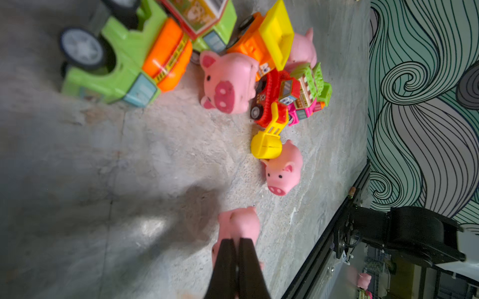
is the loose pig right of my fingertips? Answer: yes
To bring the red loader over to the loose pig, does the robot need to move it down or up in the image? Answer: down
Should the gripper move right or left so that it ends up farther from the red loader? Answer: left
